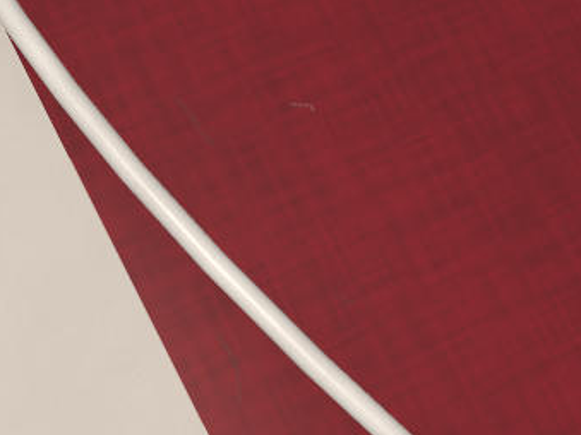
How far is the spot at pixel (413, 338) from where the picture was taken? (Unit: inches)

~8.1 in

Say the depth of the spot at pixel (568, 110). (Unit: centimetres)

~22.4 cm

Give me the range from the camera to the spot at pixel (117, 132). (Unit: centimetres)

~20.2 cm

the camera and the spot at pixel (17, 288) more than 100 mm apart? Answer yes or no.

Yes

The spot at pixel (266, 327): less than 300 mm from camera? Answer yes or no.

Yes

